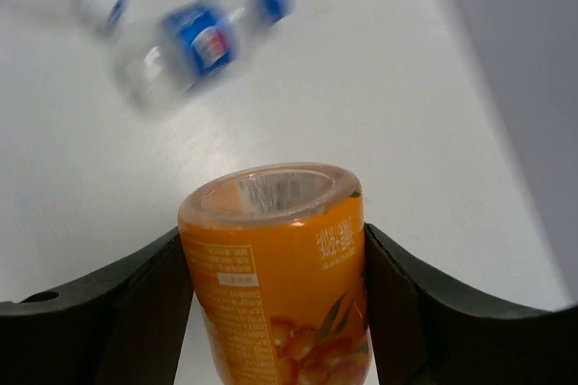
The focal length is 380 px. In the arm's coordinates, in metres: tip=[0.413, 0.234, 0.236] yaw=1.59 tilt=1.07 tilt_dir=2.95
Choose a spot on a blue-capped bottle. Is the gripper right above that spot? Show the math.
Blue-capped bottle: pixel (204, 35)
Going straight down, the gripper lands at: (281, 231)
Error right in the picture: about -0.019 m
Error up in the picture: about 0.164 m
Picture right, in the arm's axes = (cos(yaw), sin(yaw)) = (cos(1.59), sin(1.59)) = (-0.019, 1.000)
Picture up, in the arm's axes = (-sin(yaw), cos(yaw)) = (-1.000, -0.019)
Move = error right * picture right + error up * picture up = -0.019 * (-0.019, 1.000) + 0.164 * (-1.000, -0.019) = (-0.164, -0.022) m
Target = tip + move = (0.413, 0.234) + (-0.164, -0.022) = (0.249, 0.212) m
Length of the move = sqrt((-0.164)^2 + (-0.022)^2) = 0.165 m
Lined up (within 0.02 m)? 0.165 >= 0.02, so no
